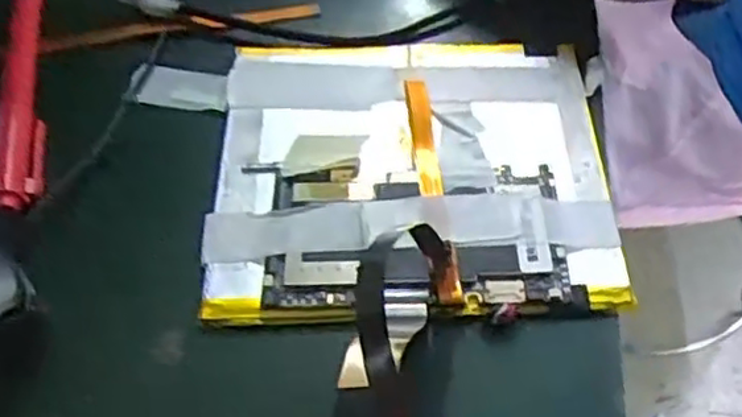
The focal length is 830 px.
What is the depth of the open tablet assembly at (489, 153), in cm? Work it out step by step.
Edge pixels: (202, 245), (617, 234)
Real span ≈ 14.0 cm
Span in the image = √((617 − 202)² + (245 − 234)²) = 415 px
Depth = focal length × real span ÷ span in the image = 830 × 14.0 ÷ 415 = 28.0 cm
